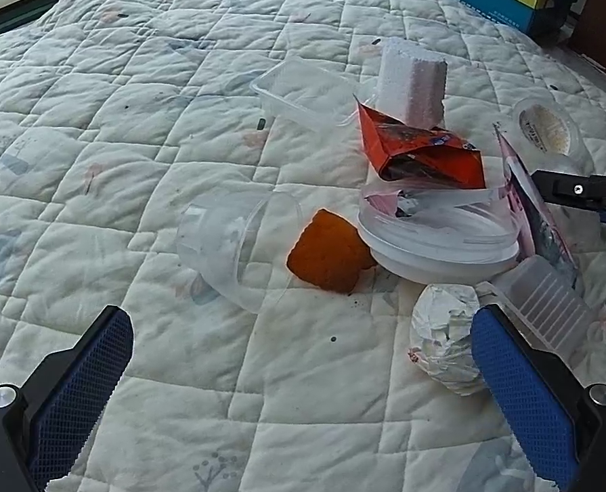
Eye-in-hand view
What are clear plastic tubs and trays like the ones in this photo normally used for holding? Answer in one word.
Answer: Food
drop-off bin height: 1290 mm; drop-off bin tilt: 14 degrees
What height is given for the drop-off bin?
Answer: The drop-off bin height is given as 1290 mm.
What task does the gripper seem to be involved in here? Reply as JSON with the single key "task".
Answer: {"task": "picking up or sorting discarded items"}
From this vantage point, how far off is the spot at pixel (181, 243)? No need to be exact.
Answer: Close to 0.25 m.
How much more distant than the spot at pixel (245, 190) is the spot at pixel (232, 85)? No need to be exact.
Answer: 0.06 m farther.
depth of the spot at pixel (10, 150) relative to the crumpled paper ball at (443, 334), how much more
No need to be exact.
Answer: It's 0.10 m deeper.
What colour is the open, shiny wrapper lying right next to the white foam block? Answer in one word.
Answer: Red
